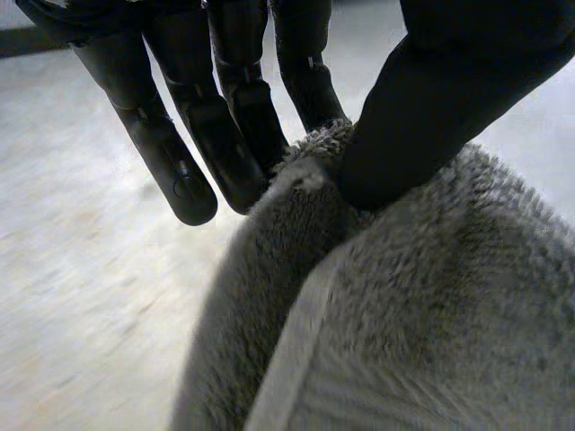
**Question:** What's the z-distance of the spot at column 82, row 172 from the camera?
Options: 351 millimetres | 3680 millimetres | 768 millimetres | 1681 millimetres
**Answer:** 768 millimetres

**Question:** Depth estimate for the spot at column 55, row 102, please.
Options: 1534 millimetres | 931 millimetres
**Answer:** 931 millimetres

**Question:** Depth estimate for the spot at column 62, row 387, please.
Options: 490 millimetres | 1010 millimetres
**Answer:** 490 millimetres

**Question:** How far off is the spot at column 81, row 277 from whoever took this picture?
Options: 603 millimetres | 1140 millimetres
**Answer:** 603 millimetres

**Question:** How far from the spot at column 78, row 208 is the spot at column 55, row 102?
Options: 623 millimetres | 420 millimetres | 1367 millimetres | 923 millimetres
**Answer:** 420 millimetres

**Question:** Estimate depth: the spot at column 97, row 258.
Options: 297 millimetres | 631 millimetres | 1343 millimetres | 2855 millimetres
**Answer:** 631 millimetres

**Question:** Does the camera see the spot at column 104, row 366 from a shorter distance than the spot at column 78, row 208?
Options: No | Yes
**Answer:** Yes

